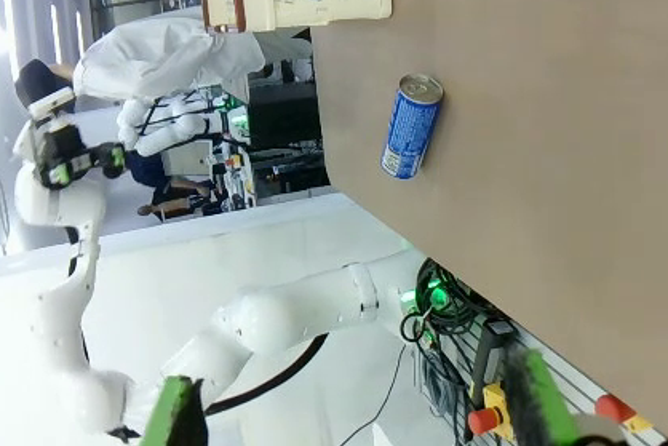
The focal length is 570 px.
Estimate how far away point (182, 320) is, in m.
1.988
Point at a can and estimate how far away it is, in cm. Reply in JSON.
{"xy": [417, 103], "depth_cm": 62.9}
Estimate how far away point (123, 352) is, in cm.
194.4
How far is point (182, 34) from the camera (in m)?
1.775
